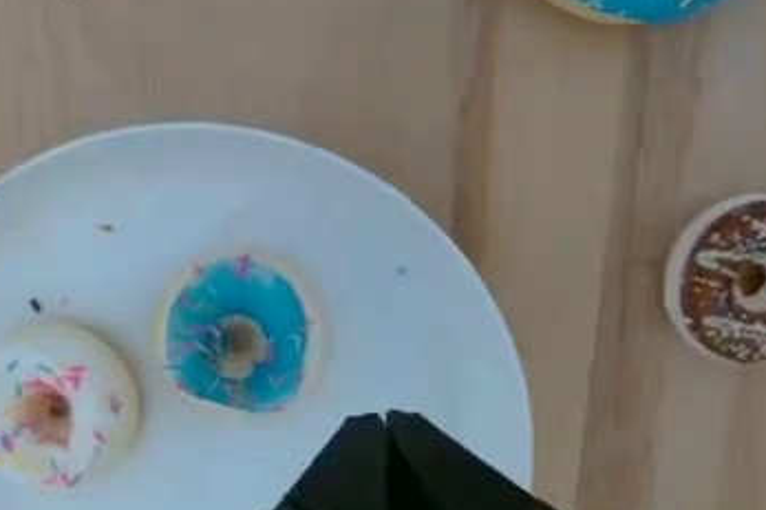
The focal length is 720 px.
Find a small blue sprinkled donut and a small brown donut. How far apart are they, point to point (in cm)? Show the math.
Small blue sprinkled donut: at (239, 323), depth ≈ 20.6 cm
Small brown donut: at (753, 261), depth ≈ 20.1 cm
Difference in the image plane ≈ 14.7 cm
Depth difference = 20.6 - 20.1 = 0.5 cm
Total distance = √(difference in the image plane² + depth difference²) = √(14.7² + 0.5²) = 14.7 cm
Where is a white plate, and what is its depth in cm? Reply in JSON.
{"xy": [199, 188], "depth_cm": 21.1}
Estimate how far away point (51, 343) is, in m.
0.206
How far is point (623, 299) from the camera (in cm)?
22.1
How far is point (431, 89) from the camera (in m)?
0.209
